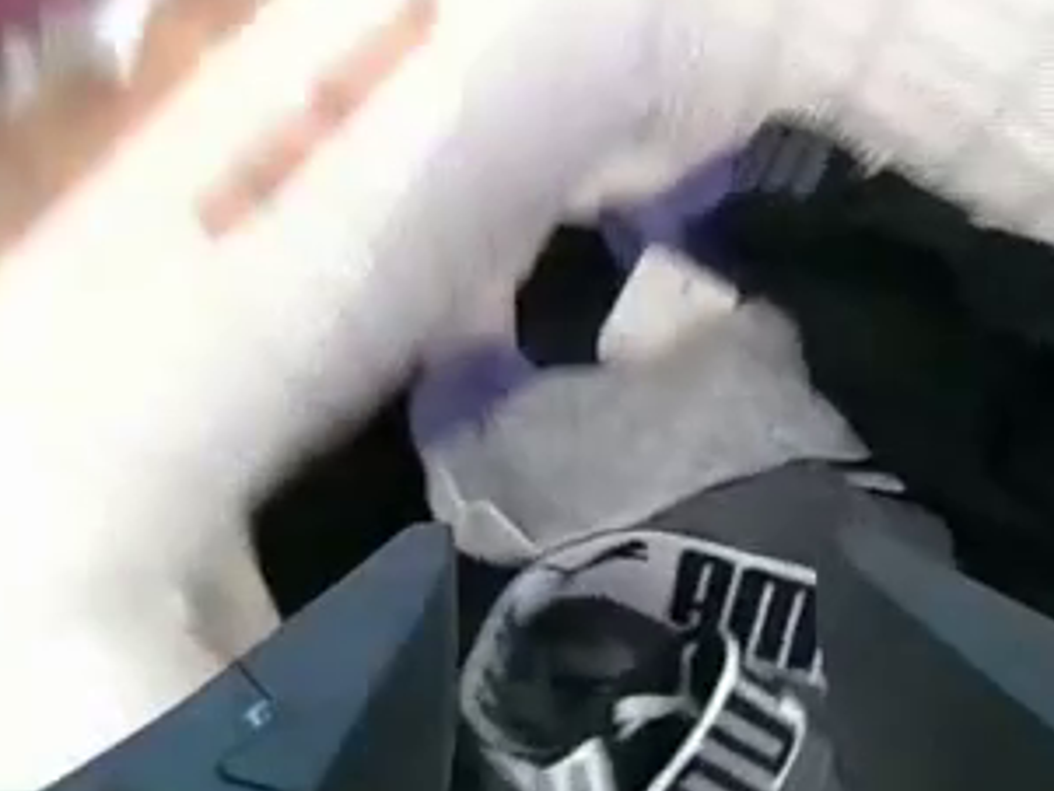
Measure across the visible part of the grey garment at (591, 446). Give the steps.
Physical span ≈ 12.4 cm
Edge pixels: (433, 495), (807, 380)
Span in pixels = √((807 − 433)² + (495 − 380)²) = 391 px
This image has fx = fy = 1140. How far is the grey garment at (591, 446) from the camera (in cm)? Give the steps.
Depth = focal length × physical span ÷ span in pixels = 1140 × 12.4 ÷ 391 = 36.2 cm
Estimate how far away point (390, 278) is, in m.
0.365
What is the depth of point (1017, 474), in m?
0.337
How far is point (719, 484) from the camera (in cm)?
33.0
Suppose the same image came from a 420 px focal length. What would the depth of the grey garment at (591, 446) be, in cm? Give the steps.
Depth = focal length × physical span ÷ span in pixels = 420 × 12.4 ÷ 391 = 13.3 cm
